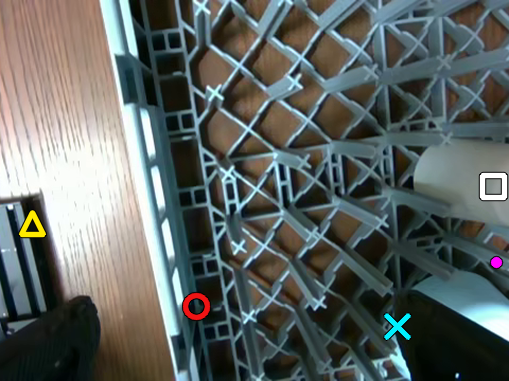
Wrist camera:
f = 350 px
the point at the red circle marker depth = 325 mm
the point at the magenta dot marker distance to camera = 294 mm
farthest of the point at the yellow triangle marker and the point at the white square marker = the point at the yellow triangle marker
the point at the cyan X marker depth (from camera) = 86 mm
